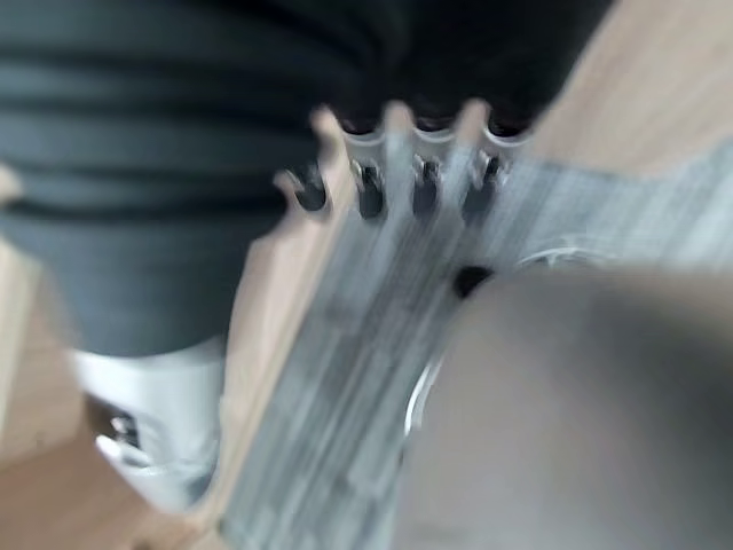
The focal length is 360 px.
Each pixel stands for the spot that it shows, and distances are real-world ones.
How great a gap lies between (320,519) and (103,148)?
2.659 feet

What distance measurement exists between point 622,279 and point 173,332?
14.9 centimetres

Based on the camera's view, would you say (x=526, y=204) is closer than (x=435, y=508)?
No

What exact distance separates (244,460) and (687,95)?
2.790 ft

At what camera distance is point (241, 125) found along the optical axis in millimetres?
51

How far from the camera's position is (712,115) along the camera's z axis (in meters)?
0.300

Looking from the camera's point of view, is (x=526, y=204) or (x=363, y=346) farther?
(x=363, y=346)

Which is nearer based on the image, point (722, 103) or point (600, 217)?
point (722, 103)

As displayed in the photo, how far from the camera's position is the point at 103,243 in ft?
0.195

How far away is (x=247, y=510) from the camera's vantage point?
764mm

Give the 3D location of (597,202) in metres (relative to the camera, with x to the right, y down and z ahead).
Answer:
(0.367, -0.130, 0.536)

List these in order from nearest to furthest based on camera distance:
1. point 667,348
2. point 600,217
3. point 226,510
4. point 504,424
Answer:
point 667,348 → point 504,424 → point 600,217 → point 226,510

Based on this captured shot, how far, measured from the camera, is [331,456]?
69.6 cm

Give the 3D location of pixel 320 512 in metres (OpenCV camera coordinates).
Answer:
(-0.055, 0.434, 0.710)

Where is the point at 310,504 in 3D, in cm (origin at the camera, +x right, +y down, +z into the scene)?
(-7.3, 42.1, 71.5)

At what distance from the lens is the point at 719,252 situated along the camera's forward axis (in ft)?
1.622

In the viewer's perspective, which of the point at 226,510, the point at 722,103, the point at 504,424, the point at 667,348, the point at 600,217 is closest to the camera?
the point at 667,348

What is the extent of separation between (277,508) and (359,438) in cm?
24.4

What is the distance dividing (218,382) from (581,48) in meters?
0.128

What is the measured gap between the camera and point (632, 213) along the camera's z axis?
523mm

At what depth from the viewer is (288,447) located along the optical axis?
0.727m

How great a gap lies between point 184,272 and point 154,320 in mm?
15

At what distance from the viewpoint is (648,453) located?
0.067m
